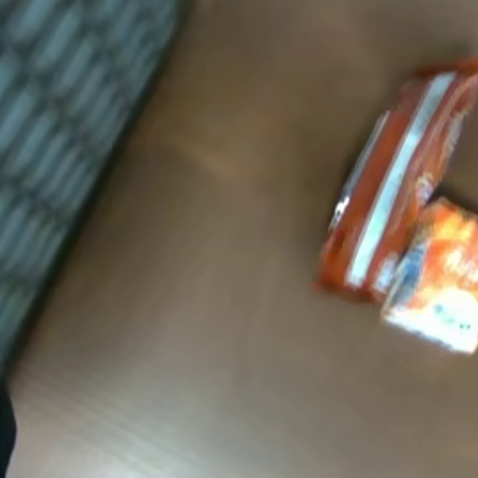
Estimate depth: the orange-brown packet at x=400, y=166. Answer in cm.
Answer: Looks like 34.6 centimeters.
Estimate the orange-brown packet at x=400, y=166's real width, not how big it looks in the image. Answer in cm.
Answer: roughly 4.9 centimeters
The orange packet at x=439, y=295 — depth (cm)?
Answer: Estimated at 32.7 centimeters.
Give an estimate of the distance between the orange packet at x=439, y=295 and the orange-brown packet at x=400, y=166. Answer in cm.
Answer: Somewhere around 7.8 centimeters.
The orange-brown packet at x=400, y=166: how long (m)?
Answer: I make the orange-brown packet at x=400, y=166 about 0.154 meters.
